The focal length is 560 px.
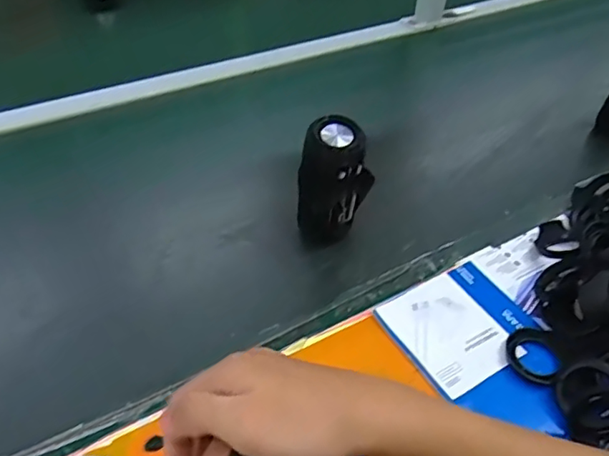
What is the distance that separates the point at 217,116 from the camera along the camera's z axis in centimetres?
124.6

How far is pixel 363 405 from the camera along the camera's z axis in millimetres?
315

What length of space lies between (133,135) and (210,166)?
184 millimetres

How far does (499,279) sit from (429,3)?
0.729 meters

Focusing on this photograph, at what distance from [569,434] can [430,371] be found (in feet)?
0.425

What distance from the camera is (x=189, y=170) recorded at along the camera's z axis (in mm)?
1271

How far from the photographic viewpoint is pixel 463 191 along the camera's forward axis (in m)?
0.819

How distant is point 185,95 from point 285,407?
1.011 meters

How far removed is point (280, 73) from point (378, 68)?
0.214m

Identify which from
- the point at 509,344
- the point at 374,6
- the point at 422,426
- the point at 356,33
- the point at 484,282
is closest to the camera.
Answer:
the point at 422,426

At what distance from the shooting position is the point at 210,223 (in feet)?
4.323

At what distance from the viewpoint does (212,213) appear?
131.8 centimetres

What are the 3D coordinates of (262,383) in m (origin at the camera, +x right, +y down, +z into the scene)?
(-0.024, 0.089, 0.323)

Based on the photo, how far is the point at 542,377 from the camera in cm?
52.3

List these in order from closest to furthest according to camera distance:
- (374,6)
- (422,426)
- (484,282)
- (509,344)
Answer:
(422,426), (509,344), (484,282), (374,6)

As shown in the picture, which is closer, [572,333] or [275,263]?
[572,333]

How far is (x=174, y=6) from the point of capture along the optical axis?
4.764 ft

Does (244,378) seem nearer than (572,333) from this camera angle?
Yes

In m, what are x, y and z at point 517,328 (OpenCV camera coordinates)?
(0.218, 0.103, 0.576)

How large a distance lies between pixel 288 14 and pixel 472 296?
107.2cm

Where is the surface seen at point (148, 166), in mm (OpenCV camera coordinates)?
(-341, -134, 1228)

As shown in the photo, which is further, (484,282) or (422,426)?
(484,282)

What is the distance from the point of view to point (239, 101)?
4.043 ft
